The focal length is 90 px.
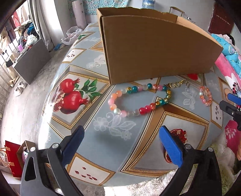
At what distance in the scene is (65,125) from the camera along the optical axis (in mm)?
126

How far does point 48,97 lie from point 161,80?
236mm

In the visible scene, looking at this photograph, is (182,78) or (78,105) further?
(182,78)

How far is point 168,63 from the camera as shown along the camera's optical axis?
141 mm

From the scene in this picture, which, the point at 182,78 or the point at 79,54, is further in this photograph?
the point at 79,54

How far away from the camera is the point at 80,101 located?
145 millimetres

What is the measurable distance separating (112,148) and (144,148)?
0.144 ft

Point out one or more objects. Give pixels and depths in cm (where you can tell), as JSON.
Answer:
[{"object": "table", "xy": [135, 151], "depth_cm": 11.0}, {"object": "box", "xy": [152, 50], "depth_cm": 11.4}, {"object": "multicolour bracelet", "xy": [139, 99]}]

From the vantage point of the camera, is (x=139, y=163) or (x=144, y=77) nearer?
(x=139, y=163)

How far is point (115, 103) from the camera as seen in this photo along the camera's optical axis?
142mm

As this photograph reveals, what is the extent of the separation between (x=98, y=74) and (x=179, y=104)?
16.3 cm

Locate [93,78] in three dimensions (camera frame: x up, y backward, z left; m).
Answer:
(0.044, -0.167, 0.052)

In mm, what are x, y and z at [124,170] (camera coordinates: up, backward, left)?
(-91, -98, -6)

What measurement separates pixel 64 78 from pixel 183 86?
0.252 m

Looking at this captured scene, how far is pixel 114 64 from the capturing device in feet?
0.388

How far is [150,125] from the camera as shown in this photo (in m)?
0.126

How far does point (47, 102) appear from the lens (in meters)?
0.148

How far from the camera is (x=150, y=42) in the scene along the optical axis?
10.2 centimetres
